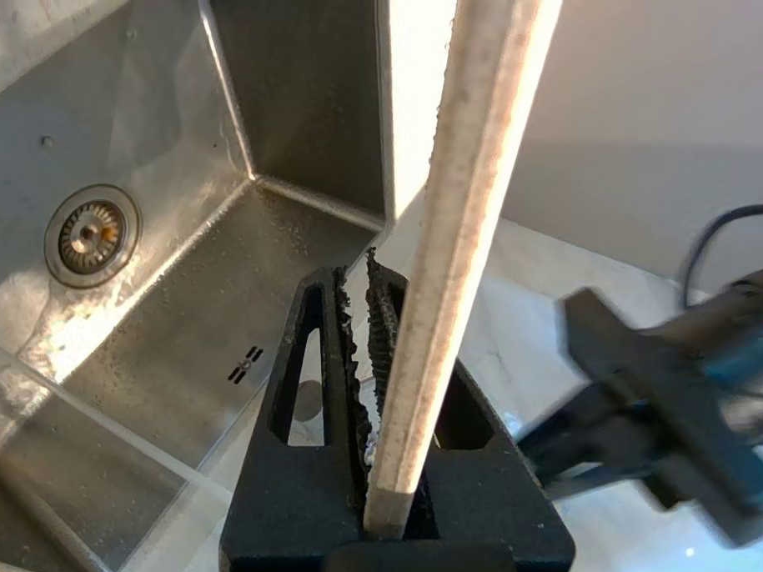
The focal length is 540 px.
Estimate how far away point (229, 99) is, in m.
0.643
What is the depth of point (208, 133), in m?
0.643
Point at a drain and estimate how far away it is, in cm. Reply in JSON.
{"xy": [91, 234], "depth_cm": 56.5}
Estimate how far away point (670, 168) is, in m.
0.609
